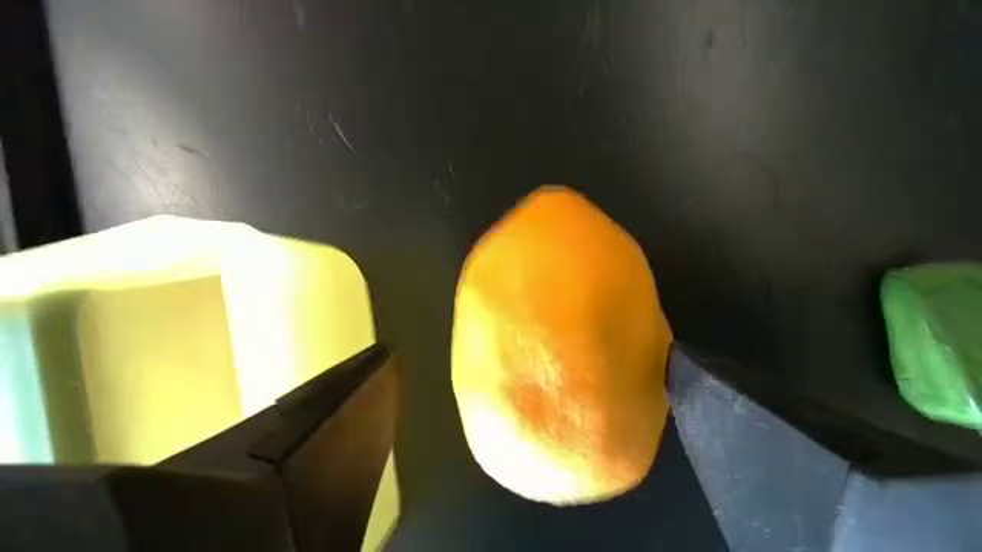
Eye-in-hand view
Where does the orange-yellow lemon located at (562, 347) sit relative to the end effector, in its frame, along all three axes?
right 0.5 centimeters, up 0.5 centimeters, back 0.1 centimeters

